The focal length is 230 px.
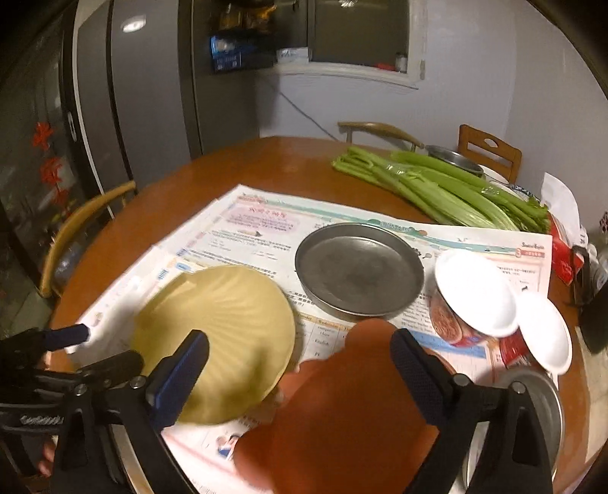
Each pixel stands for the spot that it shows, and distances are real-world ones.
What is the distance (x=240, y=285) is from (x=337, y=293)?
9.6 centimetres

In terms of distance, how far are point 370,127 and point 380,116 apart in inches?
4.31

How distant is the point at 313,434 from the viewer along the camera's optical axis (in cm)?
12.1

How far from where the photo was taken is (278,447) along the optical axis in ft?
0.37

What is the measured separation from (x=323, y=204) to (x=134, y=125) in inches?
40.09

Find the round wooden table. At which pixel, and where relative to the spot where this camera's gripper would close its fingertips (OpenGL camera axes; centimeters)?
(247, 168), offset (-12.0, 24.9, -33.8)

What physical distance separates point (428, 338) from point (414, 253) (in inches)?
3.97

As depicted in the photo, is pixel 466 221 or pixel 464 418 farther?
pixel 466 221

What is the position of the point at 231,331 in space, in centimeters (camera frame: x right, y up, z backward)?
(-6.2, -5.8, -19.3)

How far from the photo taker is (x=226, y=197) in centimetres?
37.2

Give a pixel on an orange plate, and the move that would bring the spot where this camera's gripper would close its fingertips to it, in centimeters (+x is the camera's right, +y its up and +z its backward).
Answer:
[342,411], offset (2.6, -6.1, -0.3)

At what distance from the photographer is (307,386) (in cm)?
14.3

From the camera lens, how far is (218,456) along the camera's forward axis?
119mm

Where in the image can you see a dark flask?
(596, 312)

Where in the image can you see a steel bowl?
[548,398]

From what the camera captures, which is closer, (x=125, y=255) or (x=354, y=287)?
(x=354, y=287)

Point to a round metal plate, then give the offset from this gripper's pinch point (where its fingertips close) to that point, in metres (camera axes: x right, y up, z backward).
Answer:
(359,266), offset (0.064, 0.035, -0.129)

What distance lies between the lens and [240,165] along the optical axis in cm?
48.1

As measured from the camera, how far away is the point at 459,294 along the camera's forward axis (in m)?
0.17

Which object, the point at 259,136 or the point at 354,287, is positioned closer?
the point at 354,287

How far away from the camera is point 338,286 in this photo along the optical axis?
0.782 ft

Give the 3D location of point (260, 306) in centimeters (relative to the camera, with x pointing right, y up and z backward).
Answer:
(-3.6, -3.5, -20.0)
